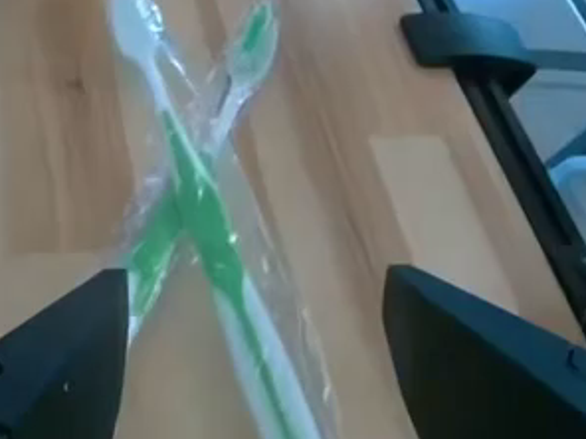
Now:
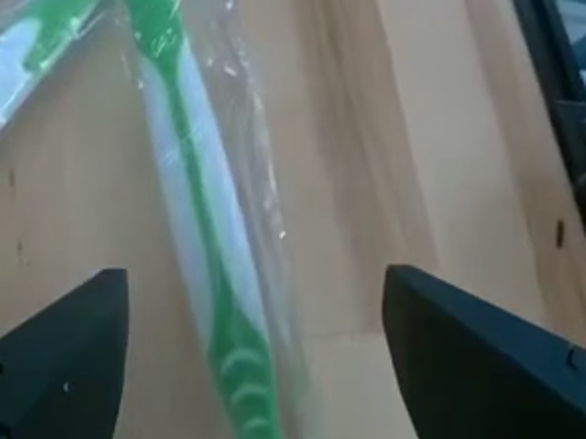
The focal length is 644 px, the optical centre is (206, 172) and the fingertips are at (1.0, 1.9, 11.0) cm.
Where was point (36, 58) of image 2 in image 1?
[139, 306]
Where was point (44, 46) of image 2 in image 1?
[143, 295]
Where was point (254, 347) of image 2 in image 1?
out of view
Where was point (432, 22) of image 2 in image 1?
[435, 199]
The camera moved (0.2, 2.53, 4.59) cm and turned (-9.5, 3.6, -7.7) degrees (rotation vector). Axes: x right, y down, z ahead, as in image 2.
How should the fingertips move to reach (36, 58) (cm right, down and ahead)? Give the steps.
Match in image 1: (139, 306)
Lens distortion: small
With the camera's turn undone = (139, 306) rotated by (9.5, -3.6, 7.7) degrees = (89, 186)
Parallax in y = 186 - 58 = 128 px
Pixels from centre = 186 - 172 = 14 px
Depth = (focal length * move down - pixels from centre * move ahead) / parallax = (644 * 2.53 - 14 * 4.59) / 128 = (1629.32 - 64.26) / 128 = 1565.06 / 128 = 12.2 cm
Right of the camera = (x - centre x) * depth / focal length = (36 - 206) * 12.2 / 644 = -3.2 cm
Down from the camera = (y - centre y) * depth / focal length = (58 - 172) * 12.2 / 644 = -2.2 cm
Offset = (right, down, depth) - fingertips = (-3.2, -2.2, 12.2) - (1.0, 1.9, 11.0) = (-4.2, -4.1, 1.2) cm
Between the fingers? no
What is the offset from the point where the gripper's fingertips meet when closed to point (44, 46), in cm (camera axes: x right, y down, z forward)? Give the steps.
Match in image 1: (143, 295)
Lens distortion: small
With the camera's turn undone = (143, 295) rotated by (9.5, -3.6, 7.7) degrees = (95, 176)
Parallax in y = 176 - 46 = 130 px
Pixels from centre = 176 - 172 = 4 px
Depth = (focal length * move down - pixels from centre * move ahead) / parallax = (644 * 2.53 - 4 * 4.59) / 130 = (1629.32 - 18.36) / 130 = 1610.96 / 130 = 12.4 cm
Right of the camera = (x - centre x) * depth / focal length = (44 - 206) * 12.4 / 644 = -3.1 cm
Down from the camera = (y - centre y) * depth / focal length = (46 - 172) * 12.4 / 644 = -2.4 cm
Offset = (right, down, depth) - fingertips = (-3.1, -2.4, 12.4) - (1.0, 1.9, 11.0) = (-4.1, -4.3, 1.4) cm
Between the fingers? no
